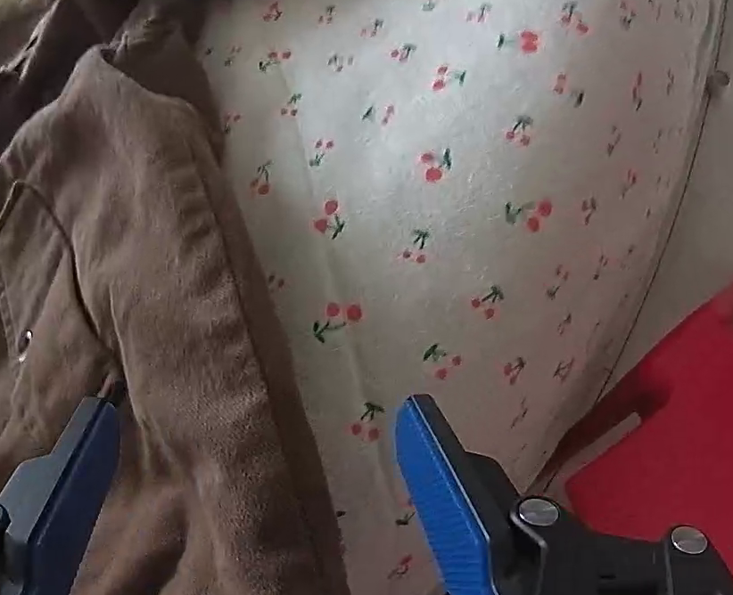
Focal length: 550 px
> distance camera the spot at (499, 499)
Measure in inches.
3.4 inches
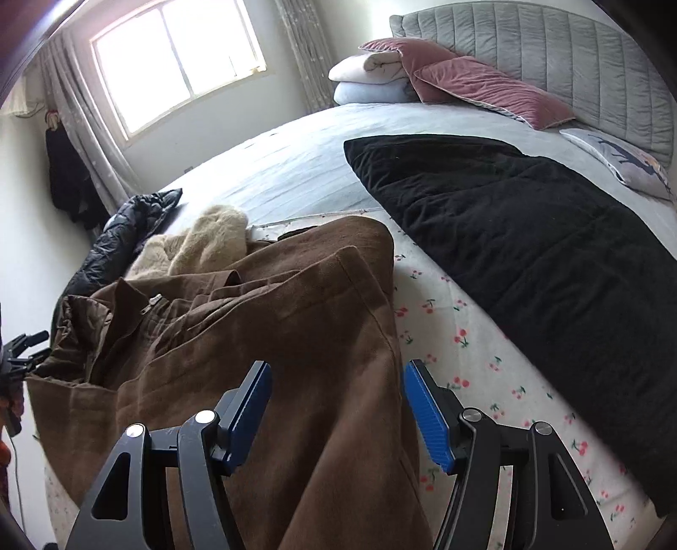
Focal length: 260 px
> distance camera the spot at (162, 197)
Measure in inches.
27.8 inches
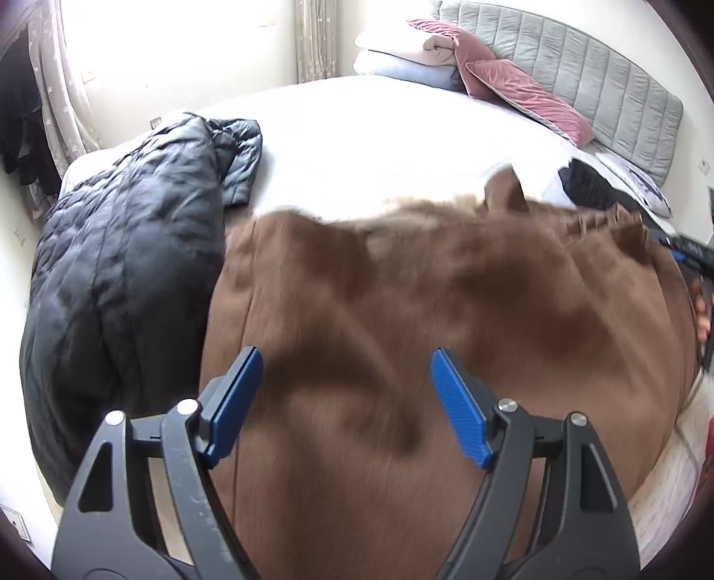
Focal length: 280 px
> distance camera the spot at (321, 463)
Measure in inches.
4.1 inches
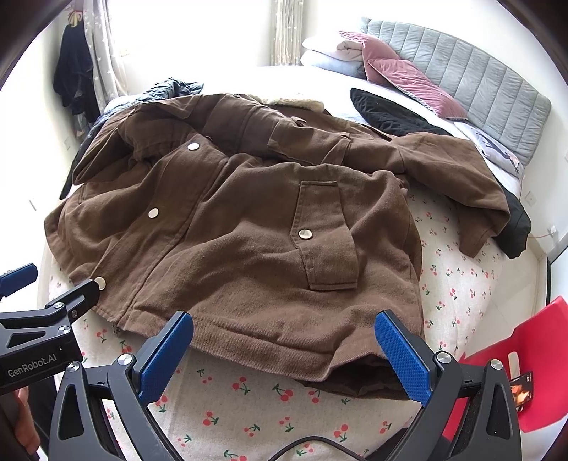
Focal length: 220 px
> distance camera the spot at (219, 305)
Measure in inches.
6.2 inches
